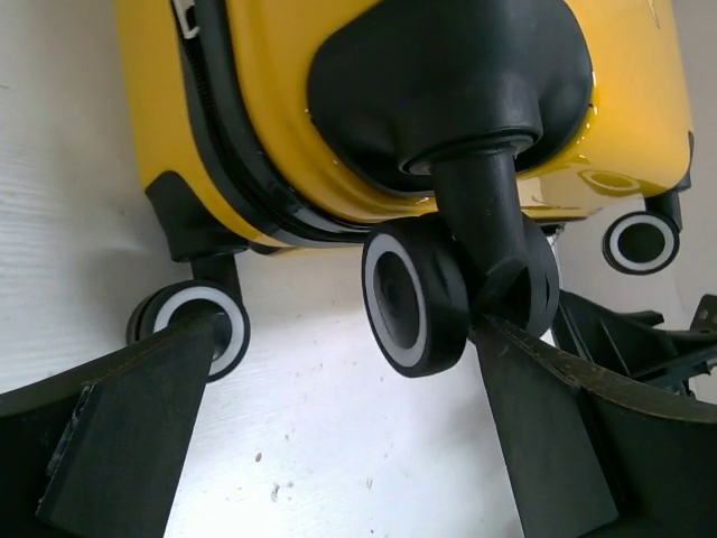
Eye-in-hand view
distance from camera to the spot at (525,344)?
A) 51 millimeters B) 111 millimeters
B
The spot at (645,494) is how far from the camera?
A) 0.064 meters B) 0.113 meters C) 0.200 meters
A
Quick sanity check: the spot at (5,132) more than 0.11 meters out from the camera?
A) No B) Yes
B
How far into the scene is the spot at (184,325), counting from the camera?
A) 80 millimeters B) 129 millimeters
B
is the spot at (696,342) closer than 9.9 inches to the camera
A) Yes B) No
B
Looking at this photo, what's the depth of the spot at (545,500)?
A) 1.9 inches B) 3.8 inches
B
